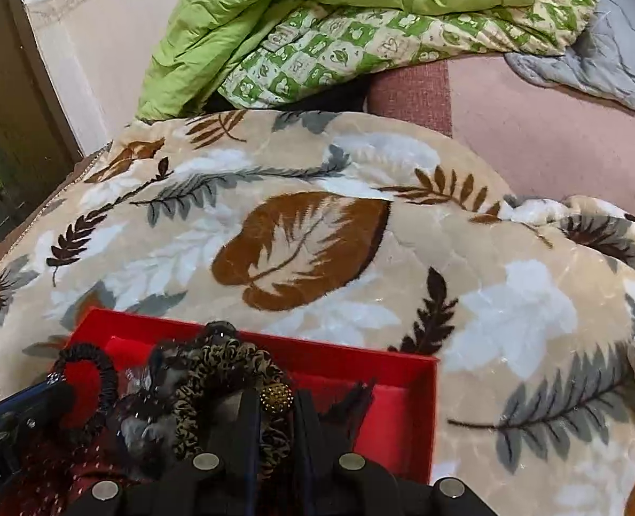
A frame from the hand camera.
(1) If I'm looking through this camera, how far away is the black bow at (150, 424)? No need to be exact.
Solution: 5 inches
(2) Looking at this photo, what's the depth of point (285, 356)? No need to be exact.
Solution: 7 inches
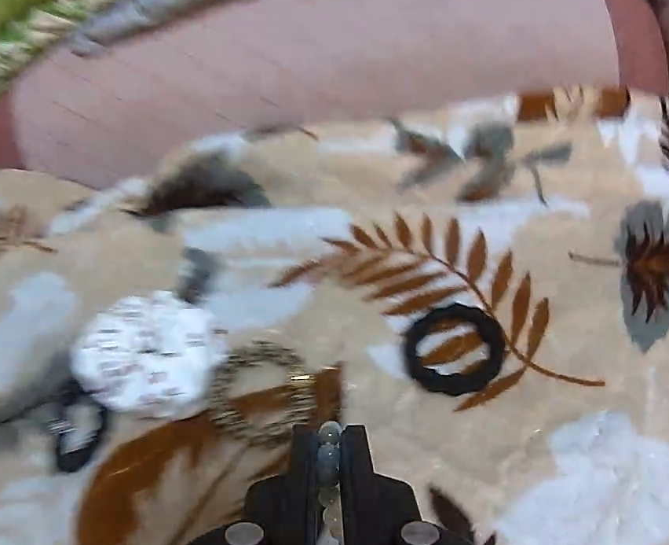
(3) If I'm looking through this camera, how far away is the blanket at (605, 477)? No need to be exact.
Solution: 7 inches
(4) Looking at this photo, what's the depth of point (663, 231)? No need to be exact.
Solution: 12 inches
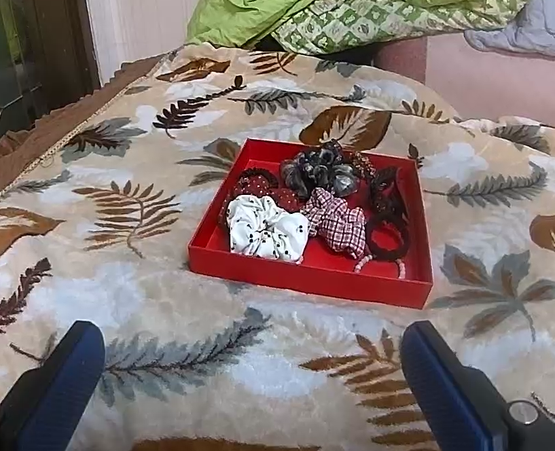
(5) If I'm looking through this camera, how far away is the shallow red tray at (299, 278)? No need to be exact.
Solution: 16 inches
(6) Looking at this photo, what's the depth of the grey-black scrunchie at (319, 168)? No need to be exact.
Solution: 20 inches
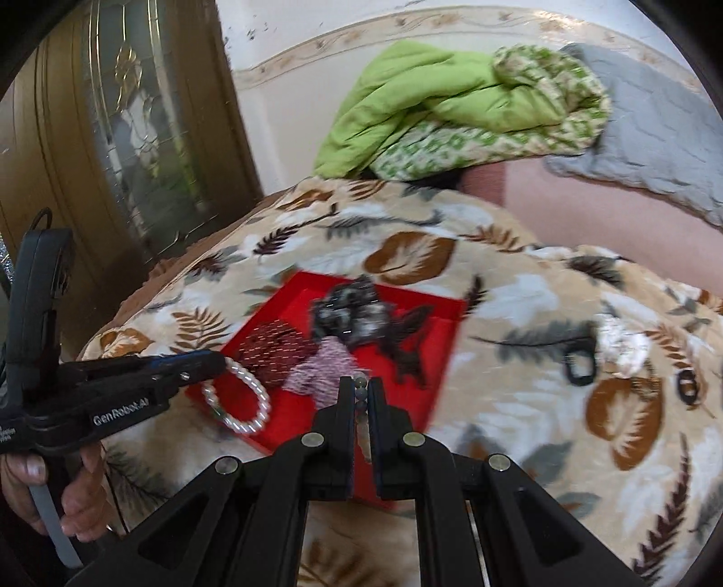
(7) If I'm looking through this camera, how far away is point (517, 407)? No need to be exact.
Solution: 9 inches
(8) Looking at this photo, what's the depth of point (213, 325)? No need to be exact.
Solution: 15 inches
